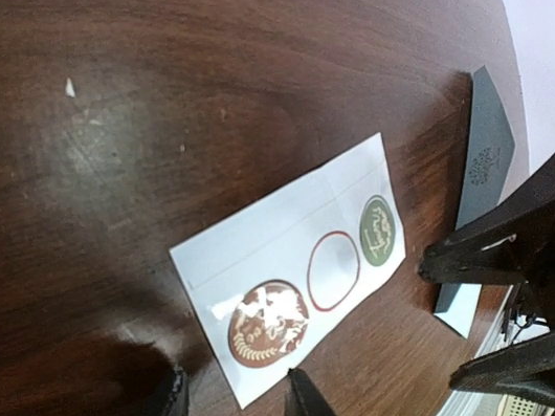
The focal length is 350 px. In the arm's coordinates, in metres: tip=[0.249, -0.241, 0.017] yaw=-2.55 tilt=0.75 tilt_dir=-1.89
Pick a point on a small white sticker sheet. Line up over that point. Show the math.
Small white sticker sheet: pixel (271, 277)
Spot straight below the gripper: (211, 367)
Offset right in the image ≈ 0.023 m
Offset up in the image ≈ 0.028 m
Image right, in the arm's axes = (cos(yaw), sin(yaw)) = (cos(-2.55), sin(-2.55)) = (-0.830, -0.558)
Image up, in the arm's axes = (-sin(yaw), cos(yaw)) = (0.558, -0.830)
Move = offset right × image right + offset up × image up = 0.023 × (-0.830, -0.558) + 0.028 × (0.558, -0.830) = (-0.003, -0.036) m
Goal = tip + move = (0.249, -0.241) + (-0.003, -0.036) = (0.246, -0.277) m
Length of the move = √((-0.003)² + (-0.036)²) = 0.036 m
Lined up before the move (within 0.02 m)? 0.036 ≥ 0.02, so no
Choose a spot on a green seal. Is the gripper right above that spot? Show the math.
Green seal: pixel (376, 227)
Spot straight below the gripper: (211, 367)
Offset right in the image ≈ 0.089 m
Offset up in the image ≈ 0.041 m
Image right, in the arm's axes = (cos(yaw), sin(yaw)) = (cos(-2.55), sin(-2.55)) = (-0.830, -0.558)
Image up, in the arm's axes = (-sin(yaw), cos(yaw)) = (0.558, -0.830)
Move = offset right × image right + offset up × image up = 0.089 × (-0.830, -0.558) + 0.041 × (0.558, -0.830) = (-0.051, -0.084) m
Goal = tip + move = (0.249, -0.241) + (-0.051, -0.084) = (0.198, -0.325) m
Length of the move = √((-0.051)² + (-0.084)²) = 0.098 m
Lined up (within 0.02 m)? 0.098 ≥ 0.02, so no
